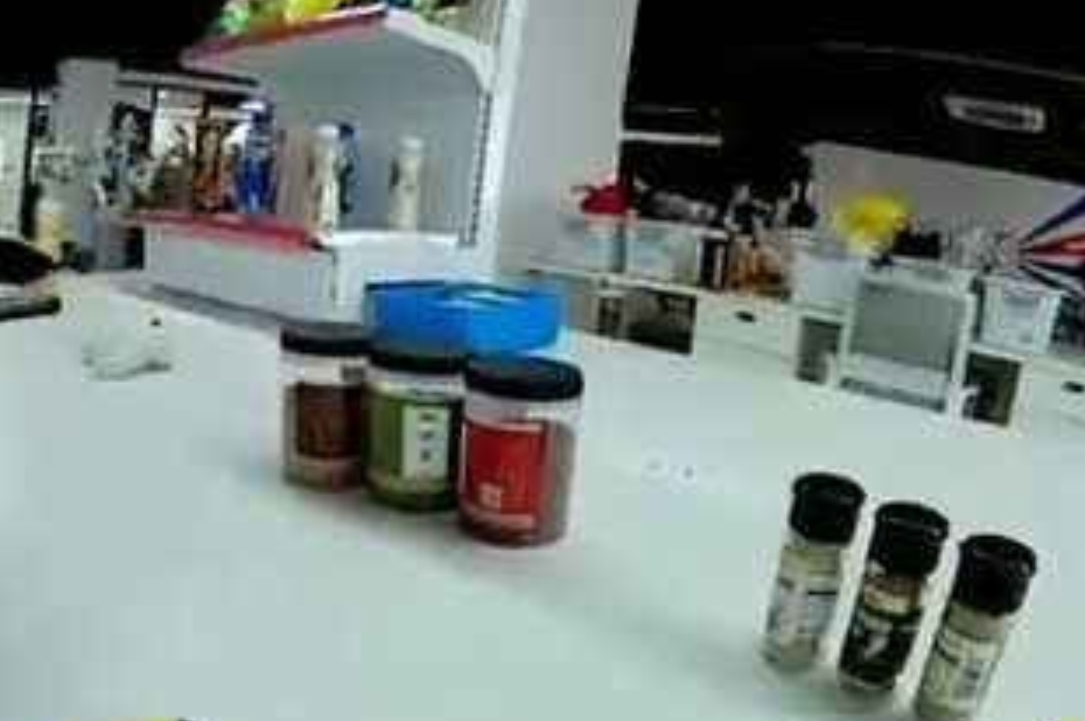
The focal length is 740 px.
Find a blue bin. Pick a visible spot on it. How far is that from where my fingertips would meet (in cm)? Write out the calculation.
Where the fingertips would meet: pixel (682, 684), depth: about 12.8 cm
Blue bin: pixel (502, 320), depth: about 110.7 cm
Forward = object depth - fingertip depth = 110.7 - 12.8 = 97.9 cm
Right of the fingertips: about -19.1 cm
Down from the fingertips: about -15.1 cm
Total distance = sqrt(forward^2 + right^2 + down^2) = sqrt(97.9^2 + (-19.1)^2 + (-15.1)^2) = 100.9 cm
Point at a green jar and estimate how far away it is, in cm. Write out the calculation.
Location: (418, 383)
Edges: (416, 344), (416, 509)
Apparent size = 509 - 344 = 165 px
Actual size: about 12.3 cm
Depth = focal length * actual size / apparent size = 740 * 12.3 / 165 = 55.2 cm
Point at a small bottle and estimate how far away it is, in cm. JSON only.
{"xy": [831, 502], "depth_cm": 37.1}
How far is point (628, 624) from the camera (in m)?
0.427
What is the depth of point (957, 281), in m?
2.253
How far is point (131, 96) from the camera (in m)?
5.292
